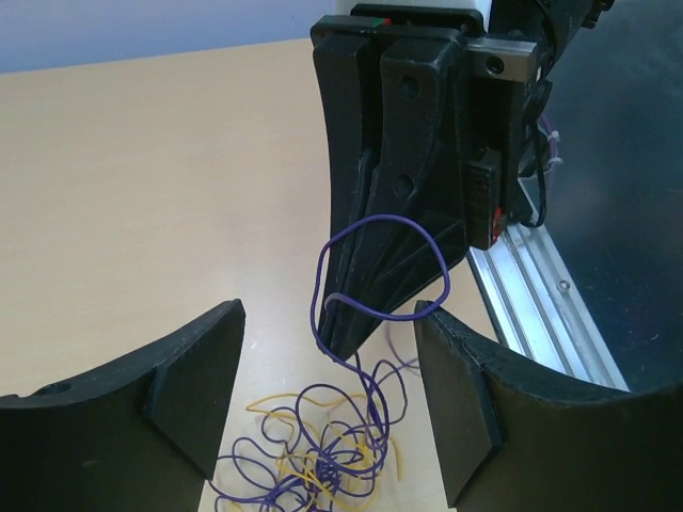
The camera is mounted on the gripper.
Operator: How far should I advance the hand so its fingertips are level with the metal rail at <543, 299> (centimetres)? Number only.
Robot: 14.2
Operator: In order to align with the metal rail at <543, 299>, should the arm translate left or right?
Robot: right
